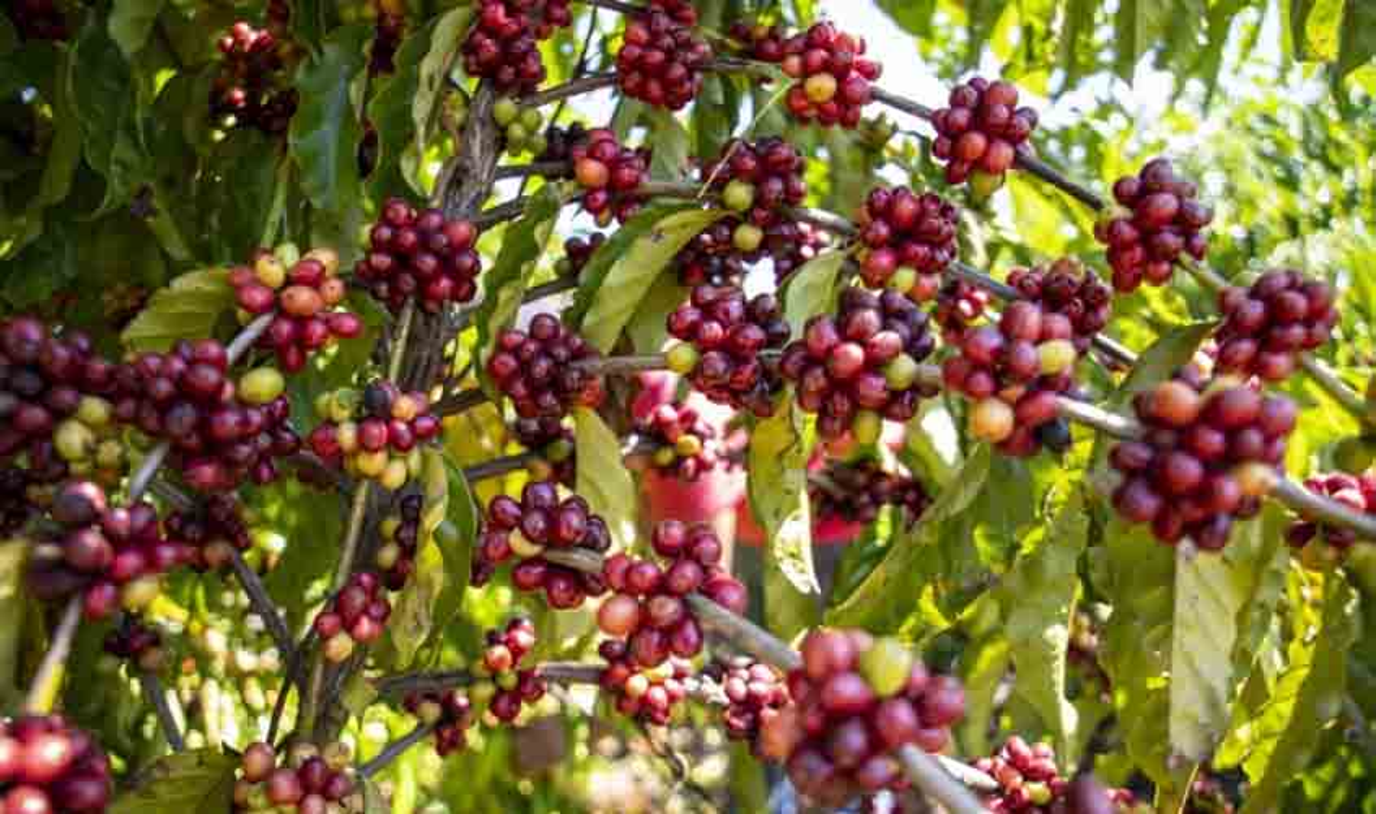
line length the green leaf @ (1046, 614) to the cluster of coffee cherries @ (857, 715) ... 0.214 m
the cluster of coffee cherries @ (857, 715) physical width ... 0.053 m
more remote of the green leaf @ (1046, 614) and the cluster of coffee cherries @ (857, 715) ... The green leaf
